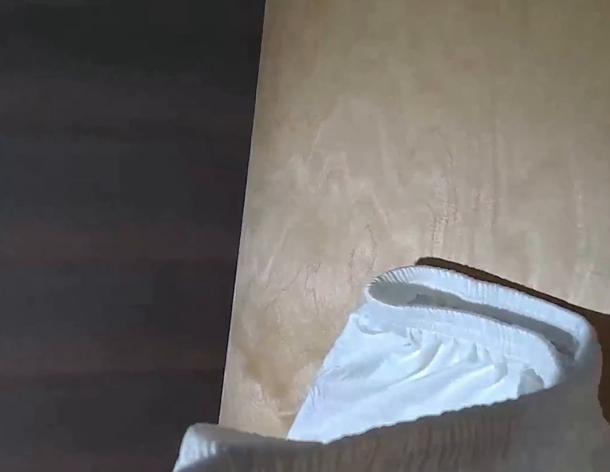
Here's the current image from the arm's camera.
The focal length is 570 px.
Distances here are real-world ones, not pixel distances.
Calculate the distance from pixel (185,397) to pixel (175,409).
3.5 cm
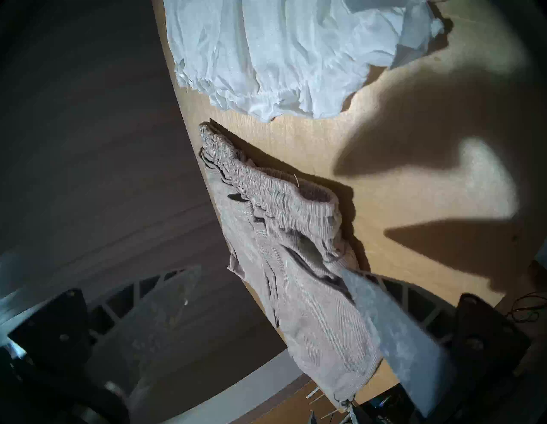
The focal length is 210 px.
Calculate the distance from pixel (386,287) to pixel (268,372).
163.7 cm
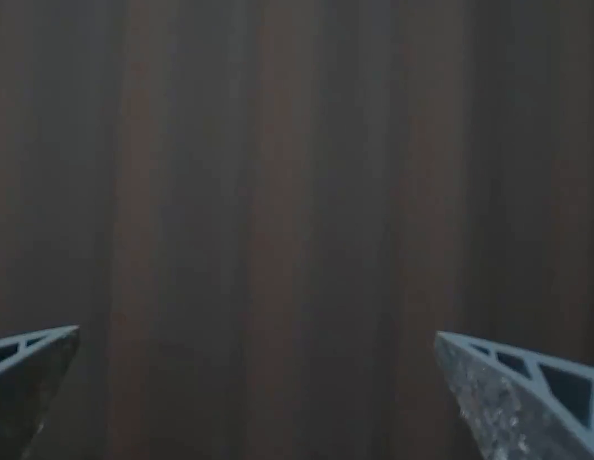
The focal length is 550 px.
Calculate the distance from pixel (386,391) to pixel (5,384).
80.8 cm
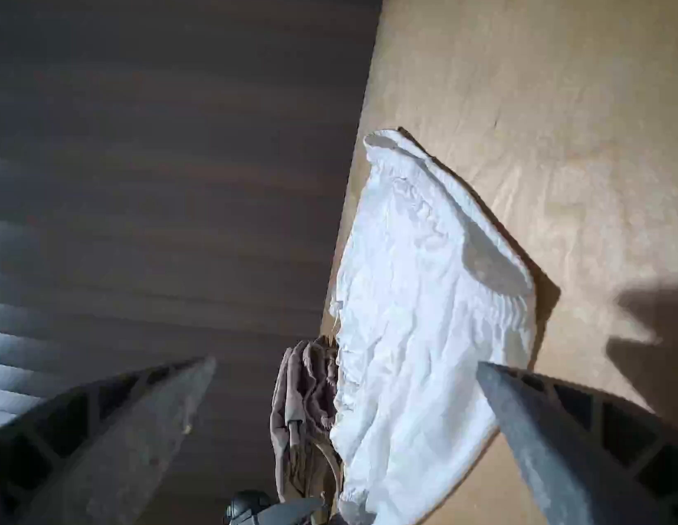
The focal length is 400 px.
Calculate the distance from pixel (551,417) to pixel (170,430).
8.5 cm
